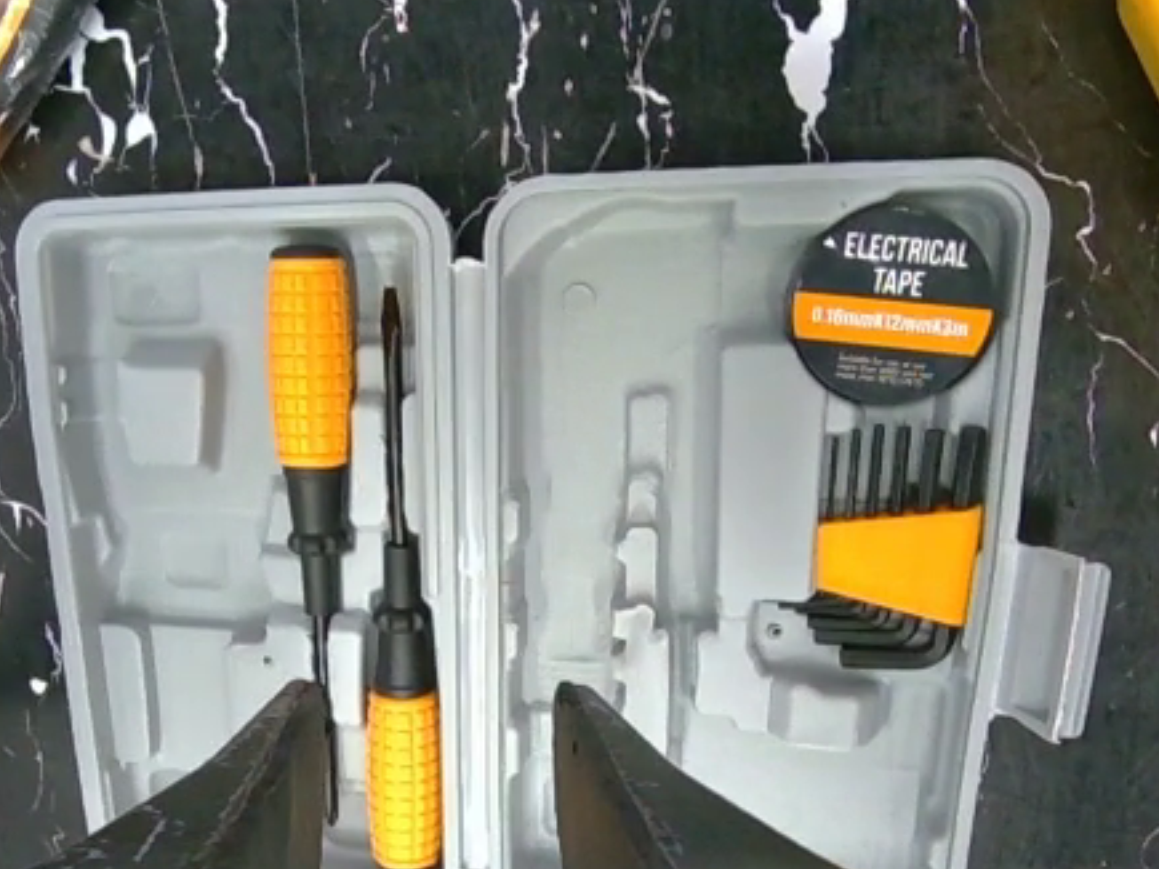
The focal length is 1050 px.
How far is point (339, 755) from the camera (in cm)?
30.4
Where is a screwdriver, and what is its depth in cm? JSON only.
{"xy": [313, 345], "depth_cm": 26.2}
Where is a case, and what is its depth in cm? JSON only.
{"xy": [619, 422], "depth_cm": 26.2}
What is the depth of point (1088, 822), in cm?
26.8
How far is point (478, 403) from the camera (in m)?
0.264
